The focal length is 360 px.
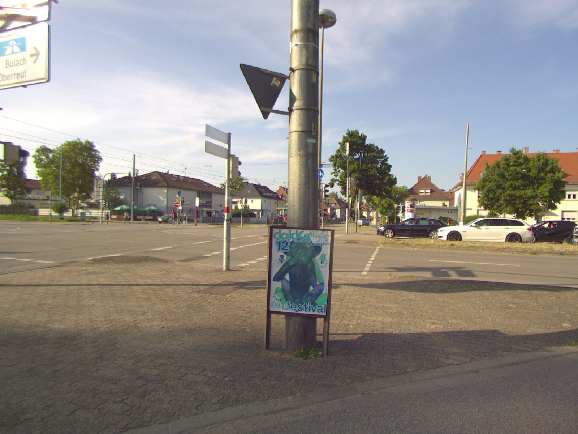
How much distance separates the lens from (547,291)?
21.6 feet

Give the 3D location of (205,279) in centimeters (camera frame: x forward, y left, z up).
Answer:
(740, 172, -124)

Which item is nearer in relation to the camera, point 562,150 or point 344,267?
point 344,267

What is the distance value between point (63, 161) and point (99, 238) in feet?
197

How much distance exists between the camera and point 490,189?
38917mm

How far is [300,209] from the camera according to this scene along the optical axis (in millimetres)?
3703

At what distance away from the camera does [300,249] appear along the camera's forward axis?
367cm

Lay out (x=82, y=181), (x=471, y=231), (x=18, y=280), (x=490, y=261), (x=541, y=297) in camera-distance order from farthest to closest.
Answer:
1. (x=82, y=181)
2. (x=471, y=231)
3. (x=490, y=261)
4. (x=18, y=280)
5. (x=541, y=297)

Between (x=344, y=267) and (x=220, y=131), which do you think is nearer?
(x=220, y=131)

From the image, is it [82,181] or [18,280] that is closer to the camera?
[18,280]

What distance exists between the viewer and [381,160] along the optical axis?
5265 centimetres

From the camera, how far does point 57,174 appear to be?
219 ft

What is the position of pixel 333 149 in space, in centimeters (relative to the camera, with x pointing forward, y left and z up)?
(5547, -705, 1013)

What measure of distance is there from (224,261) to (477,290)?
5.73 m

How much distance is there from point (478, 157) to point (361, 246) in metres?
48.8

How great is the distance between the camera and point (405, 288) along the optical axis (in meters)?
6.87

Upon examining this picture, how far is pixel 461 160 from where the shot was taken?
126 ft

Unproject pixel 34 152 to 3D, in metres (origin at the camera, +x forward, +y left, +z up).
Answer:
(67.68, 46.98, 11.43)

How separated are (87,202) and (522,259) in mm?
86161

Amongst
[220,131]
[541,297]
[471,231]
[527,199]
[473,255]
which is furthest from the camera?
[527,199]

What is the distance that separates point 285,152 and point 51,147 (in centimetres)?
7837

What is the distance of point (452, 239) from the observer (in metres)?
17.2

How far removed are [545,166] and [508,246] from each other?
96.0 feet
